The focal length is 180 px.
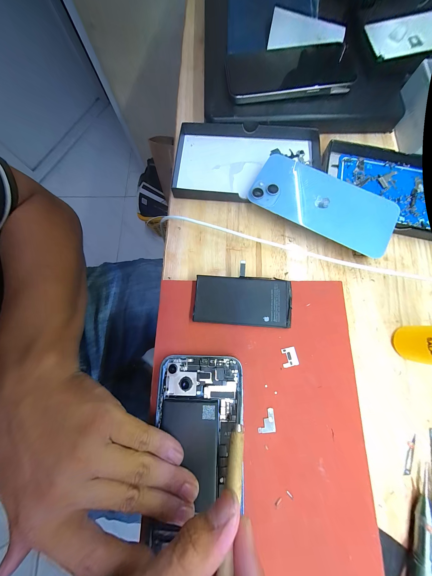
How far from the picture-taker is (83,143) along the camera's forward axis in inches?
42.23

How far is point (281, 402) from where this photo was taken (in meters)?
0.172

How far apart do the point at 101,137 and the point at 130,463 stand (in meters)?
1.377

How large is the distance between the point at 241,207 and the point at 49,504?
0.290 meters

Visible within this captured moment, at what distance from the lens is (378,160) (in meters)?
0.229

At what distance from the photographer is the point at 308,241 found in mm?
215

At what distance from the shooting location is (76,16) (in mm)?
662

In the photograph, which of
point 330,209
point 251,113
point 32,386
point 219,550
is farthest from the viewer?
point 251,113

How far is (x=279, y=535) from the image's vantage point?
0.148m

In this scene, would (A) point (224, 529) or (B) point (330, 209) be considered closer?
(A) point (224, 529)

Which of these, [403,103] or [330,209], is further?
[403,103]

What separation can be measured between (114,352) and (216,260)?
0.777ft

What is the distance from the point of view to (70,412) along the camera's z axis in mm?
133

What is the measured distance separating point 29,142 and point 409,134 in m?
1.579

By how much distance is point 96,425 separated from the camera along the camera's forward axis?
134 mm

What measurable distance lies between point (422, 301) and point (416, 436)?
131mm

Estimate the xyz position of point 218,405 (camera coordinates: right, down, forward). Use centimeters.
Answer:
(0.2, 10.7, 16.8)

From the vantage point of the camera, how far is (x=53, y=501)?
0.373ft

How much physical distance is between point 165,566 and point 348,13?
22.31 inches

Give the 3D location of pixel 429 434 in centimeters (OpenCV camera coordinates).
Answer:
(19.7, 13.6, 17.0)

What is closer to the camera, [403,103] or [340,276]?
[340,276]

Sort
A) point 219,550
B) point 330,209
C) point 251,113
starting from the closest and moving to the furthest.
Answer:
point 219,550, point 330,209, point 251,113

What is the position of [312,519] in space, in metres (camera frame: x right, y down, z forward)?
(0.080, 0.191, 0.152)
